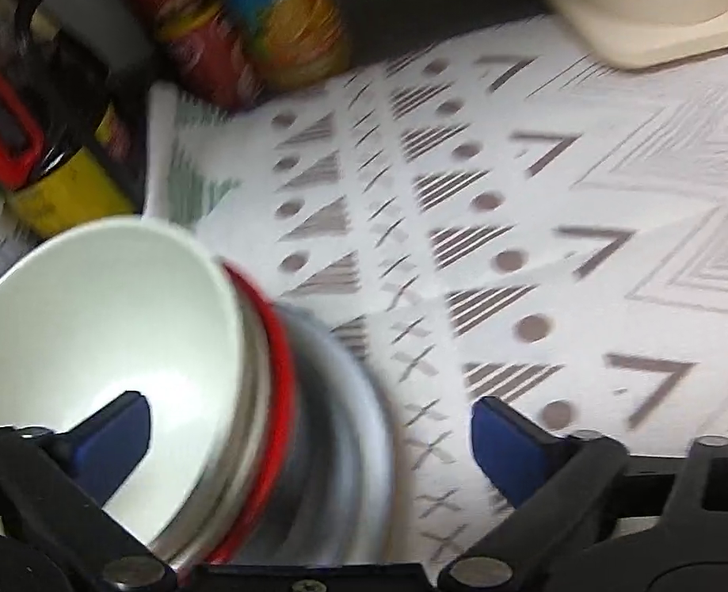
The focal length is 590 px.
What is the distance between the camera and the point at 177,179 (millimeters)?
393mm, roughly.
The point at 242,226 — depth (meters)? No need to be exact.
Approximately 0.39m.
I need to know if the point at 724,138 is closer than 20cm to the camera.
No.
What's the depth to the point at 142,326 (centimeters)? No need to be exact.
21cm from the camera.
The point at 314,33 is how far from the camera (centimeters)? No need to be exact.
I'd estimate 42cm.
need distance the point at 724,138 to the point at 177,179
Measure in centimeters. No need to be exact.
Estimated: 37cm.
